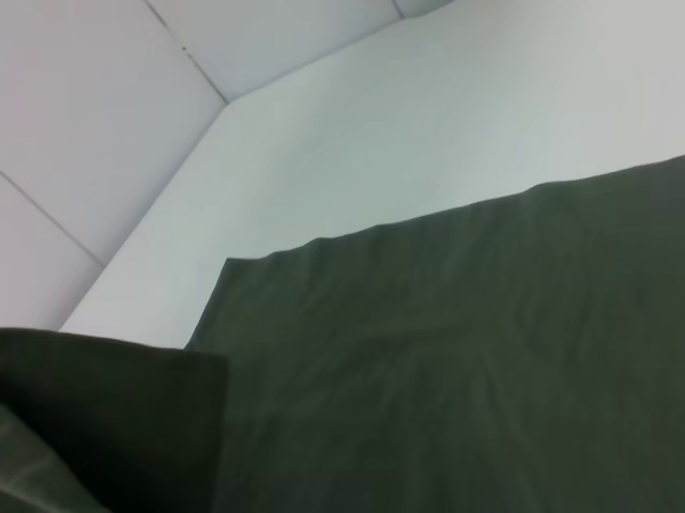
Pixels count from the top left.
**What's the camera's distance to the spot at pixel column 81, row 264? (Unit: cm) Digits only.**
96.4

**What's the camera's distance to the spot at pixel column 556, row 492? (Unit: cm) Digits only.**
32.2

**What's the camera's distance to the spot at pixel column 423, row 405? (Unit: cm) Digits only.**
41.0

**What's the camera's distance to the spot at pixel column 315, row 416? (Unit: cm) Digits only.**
46.2

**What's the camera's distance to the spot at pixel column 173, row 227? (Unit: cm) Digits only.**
92.0

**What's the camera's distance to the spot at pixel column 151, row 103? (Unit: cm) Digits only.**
107.5

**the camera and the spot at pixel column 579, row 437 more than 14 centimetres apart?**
yes

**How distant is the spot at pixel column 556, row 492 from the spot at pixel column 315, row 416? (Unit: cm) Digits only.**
18.8

